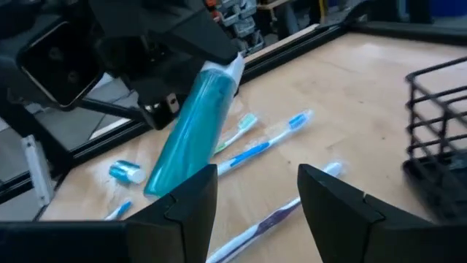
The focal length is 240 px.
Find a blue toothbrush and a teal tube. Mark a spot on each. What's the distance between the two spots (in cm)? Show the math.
Blue toothbrush: at (297, 123), depth ~ 32.0 cm
Teal tube: at (187, 153), depth ~ 10.1 cm
Gap across the image ~ 10.8 cm
Depth gap = 32.0 - 10.1 = 21.9 cm
Distance = sqrt(gap across the image**2 + depth gap**2) = sqrt(10.8**2 + 21.9**2) = 24.4 cm
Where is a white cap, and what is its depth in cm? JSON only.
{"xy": [232, 69], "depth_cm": 12.6}
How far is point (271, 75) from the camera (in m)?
0.522
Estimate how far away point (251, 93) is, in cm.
49.1
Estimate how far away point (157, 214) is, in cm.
6.1
